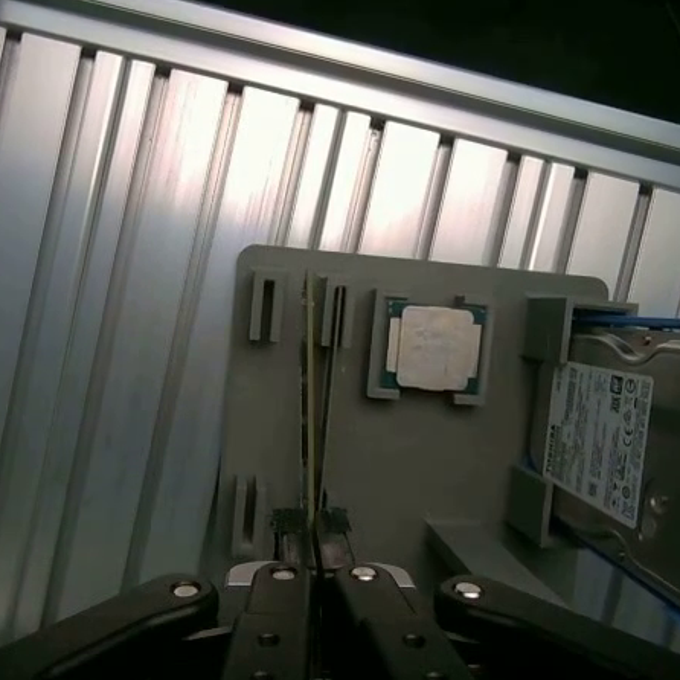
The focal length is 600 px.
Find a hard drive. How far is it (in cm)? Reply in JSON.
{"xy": [644, 439], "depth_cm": 23.6}
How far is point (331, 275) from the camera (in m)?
0.307
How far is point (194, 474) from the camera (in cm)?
32.7
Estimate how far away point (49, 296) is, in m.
0.320
